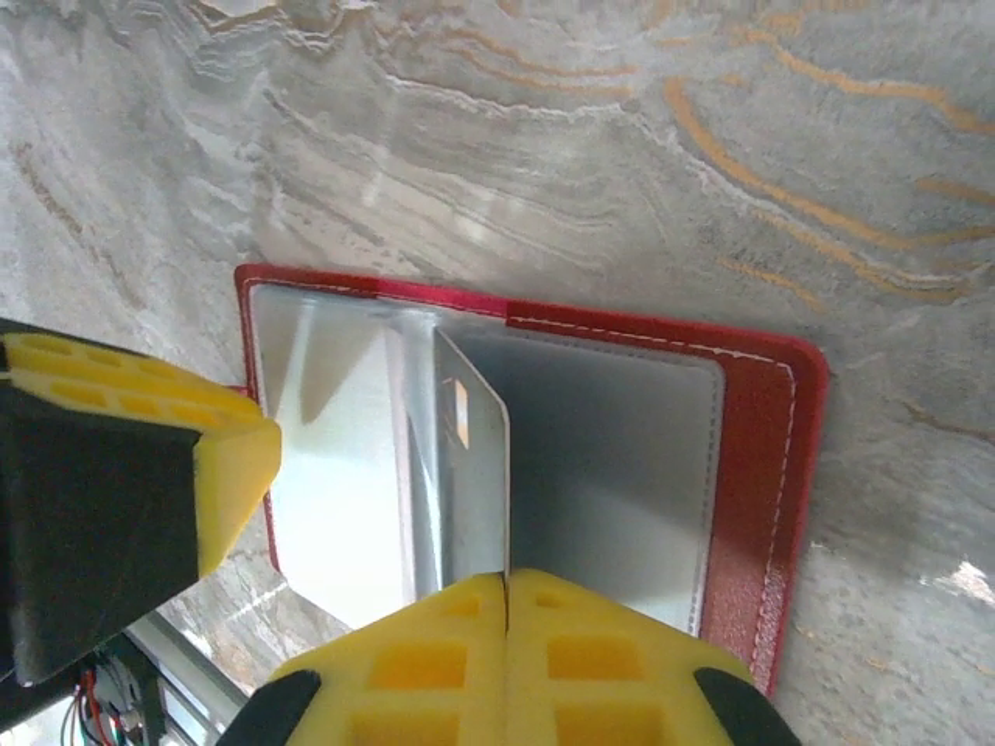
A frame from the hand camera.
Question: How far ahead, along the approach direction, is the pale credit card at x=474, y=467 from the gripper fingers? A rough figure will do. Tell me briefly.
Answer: Approx. 4 centimetres.

